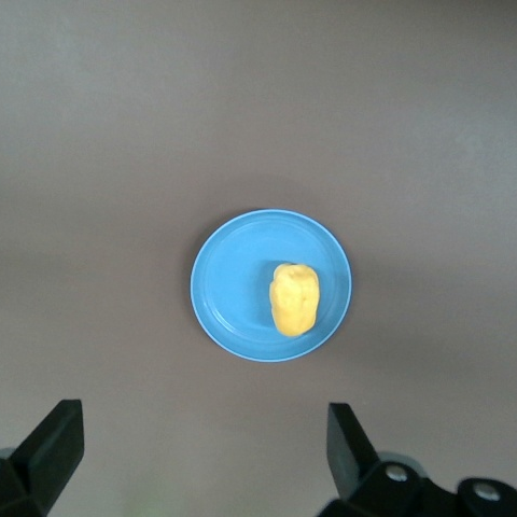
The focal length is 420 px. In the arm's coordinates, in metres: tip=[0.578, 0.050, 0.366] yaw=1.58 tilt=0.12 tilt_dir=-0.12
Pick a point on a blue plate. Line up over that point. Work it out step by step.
Blue plate: at (237, 261)
Where the gripper would land: (228, 240)
Offset right in the picture ≈ 0.011 m
Offset up in the picture ≈ -0.026 m
Picture right, in the arm's axes = (cos(yaw), sin(yaw)) = (cos(1.58), sin(1.58)) = (-0.009, 1.000)
Picture up, in the arm's axes = (-sin(yaw), cos(yaw)) = (-1.000, -0.009)
Move = offset right × picture right + offset up × picture up = 0.011 × (-0.009, 1.000) + (-0.026) × (-1.000, -0.009) = (0.026, 0.011) m
Goal = tip + move = (0.578, 0.050) + (0.026, 0.011) = (0.604, 0.061) m
Distance to move = √(0.026² + 0.011²) = 0.028 m
Lined up to begin with (within 0.02 m)? 0.028 ≥ 0.02, so no
